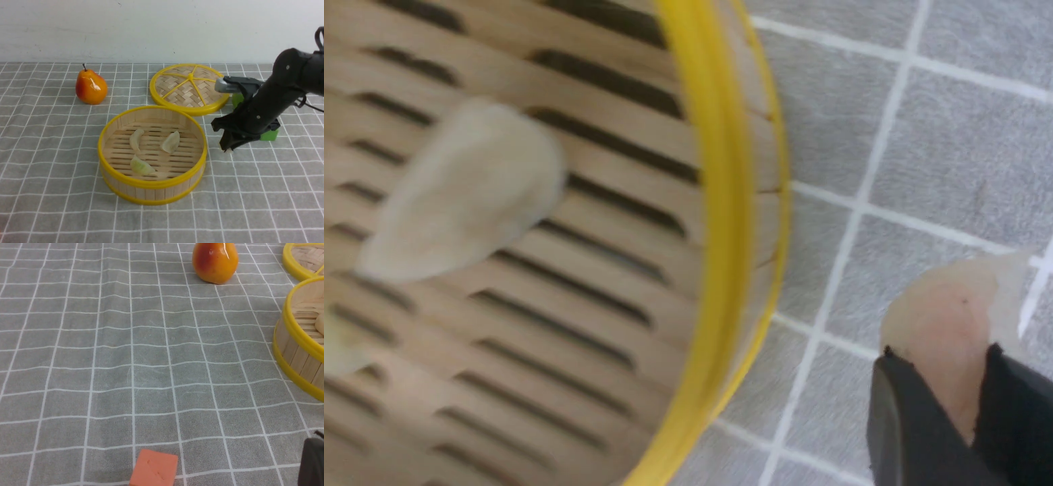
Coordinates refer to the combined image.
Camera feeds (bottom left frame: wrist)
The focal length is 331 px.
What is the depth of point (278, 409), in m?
0.393
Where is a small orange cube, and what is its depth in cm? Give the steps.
Location: (153, 477)
Endpoints: (132, 473), (173, 483)
Span in pixels = √((173 − 132)² + (483 − 473)²) = 42 px
Physical span ≈ 3.7 cm
Depth = focal length × physical span ÷ span in pixels = 331 × 3.7 ÷ 42 = 29.2 cm
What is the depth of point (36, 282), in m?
0.538
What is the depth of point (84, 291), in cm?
53.1
